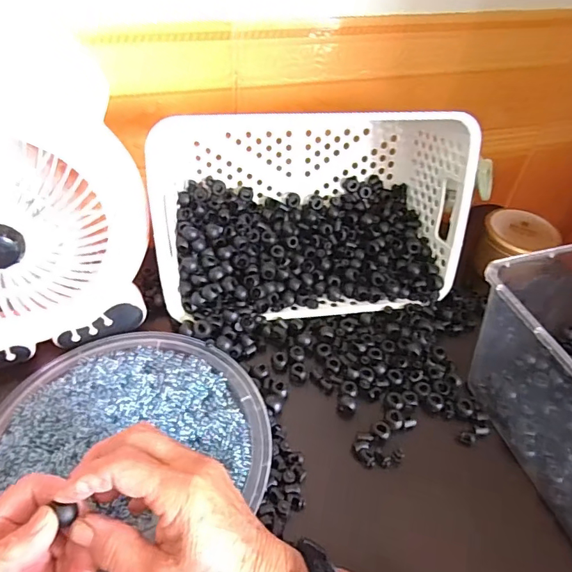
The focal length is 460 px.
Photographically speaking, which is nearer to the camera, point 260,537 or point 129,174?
point 260,537

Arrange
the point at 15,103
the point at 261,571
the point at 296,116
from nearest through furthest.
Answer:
the point at 261,571 → the point at 15,103 → the point at 296,116

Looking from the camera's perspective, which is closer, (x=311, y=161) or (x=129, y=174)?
(x=129, y=174)

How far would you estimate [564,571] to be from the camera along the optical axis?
35.1 cm

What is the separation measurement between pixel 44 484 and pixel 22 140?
24.9 centimetres

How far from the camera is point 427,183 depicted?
526mm

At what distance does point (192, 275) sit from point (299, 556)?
291mm

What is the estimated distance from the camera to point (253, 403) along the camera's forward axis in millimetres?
418

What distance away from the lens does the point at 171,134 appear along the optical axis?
0.486 metres

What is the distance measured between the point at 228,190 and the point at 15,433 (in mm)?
316

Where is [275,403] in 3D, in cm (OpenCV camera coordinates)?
(-1.0, 10.9, 42.3)

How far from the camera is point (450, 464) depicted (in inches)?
16.46

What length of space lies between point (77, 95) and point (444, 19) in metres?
0.399

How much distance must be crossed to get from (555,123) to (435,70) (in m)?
0.256

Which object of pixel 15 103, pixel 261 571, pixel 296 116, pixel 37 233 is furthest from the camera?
pixel 296 116

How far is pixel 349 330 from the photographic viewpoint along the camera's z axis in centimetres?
49.4

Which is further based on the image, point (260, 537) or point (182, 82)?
point (182, 82)

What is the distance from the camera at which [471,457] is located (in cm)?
41.6

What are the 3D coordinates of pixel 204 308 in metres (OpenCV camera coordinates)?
(-0.084, 0.023, 0.472)

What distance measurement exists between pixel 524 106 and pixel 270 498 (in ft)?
2.006

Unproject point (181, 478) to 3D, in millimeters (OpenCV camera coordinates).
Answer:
(-58, 107, 254)

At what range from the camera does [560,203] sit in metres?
0.857

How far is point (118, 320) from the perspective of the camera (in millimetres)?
467
